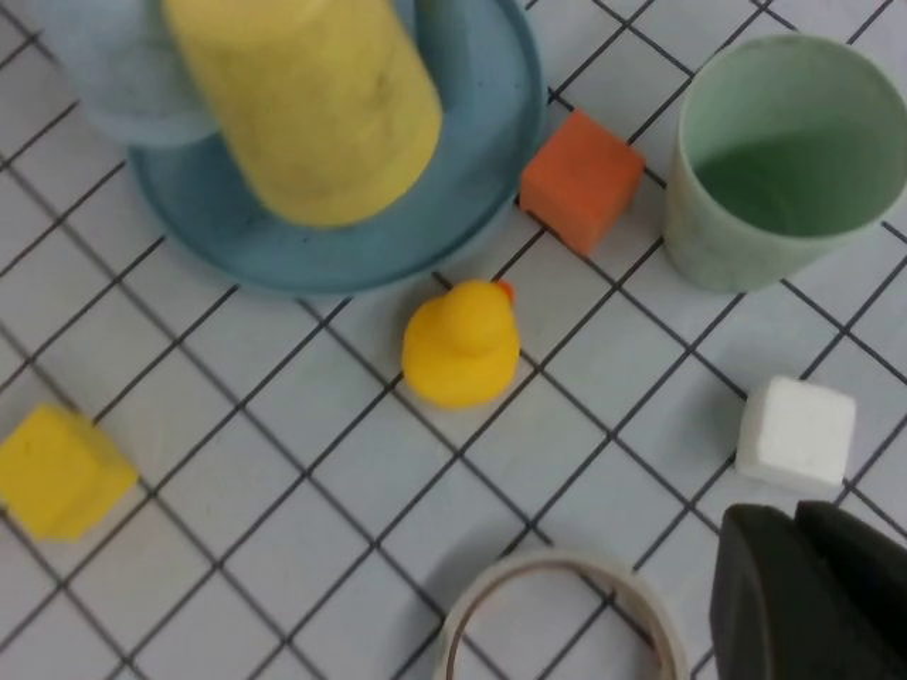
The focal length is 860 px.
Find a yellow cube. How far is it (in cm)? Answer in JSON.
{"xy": [64, 473], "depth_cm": 34.5}
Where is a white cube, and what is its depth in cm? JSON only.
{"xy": [798, 424], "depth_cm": 33.6}
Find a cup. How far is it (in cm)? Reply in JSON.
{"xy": [791, 148], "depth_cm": 36.7}
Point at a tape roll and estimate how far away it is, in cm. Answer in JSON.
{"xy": [605, 573], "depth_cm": 34.0}
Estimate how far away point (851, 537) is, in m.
0.102
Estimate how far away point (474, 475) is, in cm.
37.0
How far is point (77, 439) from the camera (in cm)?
35.0
